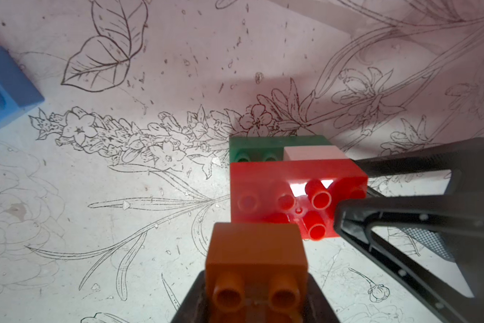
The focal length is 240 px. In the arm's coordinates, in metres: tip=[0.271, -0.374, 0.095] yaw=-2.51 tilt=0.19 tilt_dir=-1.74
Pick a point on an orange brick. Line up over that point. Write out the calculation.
Orange brick: at (255, 254)
Where the gripper would land: (257, 286)
Gap right in the image ≈ -0.003 m
Gap up in the image ≈ 0.025 m
Image right, in the arm's axes = (cos(yaw), sin(yaw)) = (cos(-2.51), sin(-2.51)) = (-0.807, -0.590)
Image up, in the arm's axes = (-sin(yaw), cos(yaw)) = (0.590, -0.807)
Move = gap right × image right + gap up × image up = -0.003 × (-0.807, -0.590) + 0.025 × (0.590, -0.807) = (0.017, -0.018) m
New position = tip + move = (0.271, -0.374) + (0.017, -0.018) = (0.288, -0.392) m
Distance to move = √(0.017² + (-0.018)²) = 0.025 m
Lined up before moving (within 0.02 m)? 0.025 ≥ 0.02, so no
